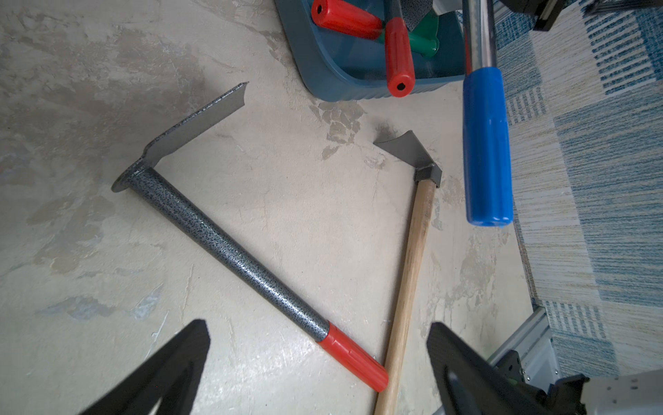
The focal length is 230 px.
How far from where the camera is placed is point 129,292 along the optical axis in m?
0.186

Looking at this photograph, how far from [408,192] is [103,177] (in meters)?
0.372

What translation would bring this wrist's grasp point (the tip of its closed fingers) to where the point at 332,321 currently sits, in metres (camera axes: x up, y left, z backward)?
(-0.081, -0.013, -0.178)

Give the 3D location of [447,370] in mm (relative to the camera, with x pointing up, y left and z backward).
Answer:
(-59, -47, -86)

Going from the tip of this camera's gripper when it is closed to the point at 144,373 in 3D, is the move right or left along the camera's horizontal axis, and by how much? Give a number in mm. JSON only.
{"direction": "left", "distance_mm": 49}

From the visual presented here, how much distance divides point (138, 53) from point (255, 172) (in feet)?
0.472

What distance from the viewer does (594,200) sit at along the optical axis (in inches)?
19.71

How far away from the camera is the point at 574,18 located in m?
0.498

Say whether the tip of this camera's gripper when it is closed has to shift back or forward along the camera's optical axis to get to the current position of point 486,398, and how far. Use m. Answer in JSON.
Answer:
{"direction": "back", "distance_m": 0.028}

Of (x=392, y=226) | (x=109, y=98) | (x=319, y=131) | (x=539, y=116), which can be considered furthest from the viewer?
(x=539, y=116)

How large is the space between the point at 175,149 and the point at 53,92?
0.090m

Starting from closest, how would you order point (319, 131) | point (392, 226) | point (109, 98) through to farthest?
point (109, 98)
point (319, 131)
point (392, 226)

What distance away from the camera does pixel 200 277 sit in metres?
0.213

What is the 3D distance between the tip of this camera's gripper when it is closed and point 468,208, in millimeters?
134

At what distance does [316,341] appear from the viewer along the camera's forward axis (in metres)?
0.242

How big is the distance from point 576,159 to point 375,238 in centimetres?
54.5

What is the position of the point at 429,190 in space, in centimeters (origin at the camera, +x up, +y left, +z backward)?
(1.7, -17.0, -36.4)

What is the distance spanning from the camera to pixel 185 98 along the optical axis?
0.230m

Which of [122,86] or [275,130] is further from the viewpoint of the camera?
[275,130]

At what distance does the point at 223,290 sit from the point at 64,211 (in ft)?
0.434

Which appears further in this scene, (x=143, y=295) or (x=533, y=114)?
(x=533, y=114)

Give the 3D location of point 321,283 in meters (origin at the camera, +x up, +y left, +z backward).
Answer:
(-0.089, 0.000, -0.273)

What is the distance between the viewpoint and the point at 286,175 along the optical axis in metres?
0.271

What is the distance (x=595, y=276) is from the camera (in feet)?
1.673

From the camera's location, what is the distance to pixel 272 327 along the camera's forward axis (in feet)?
0.779

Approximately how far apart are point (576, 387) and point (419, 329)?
23.0 centimetres
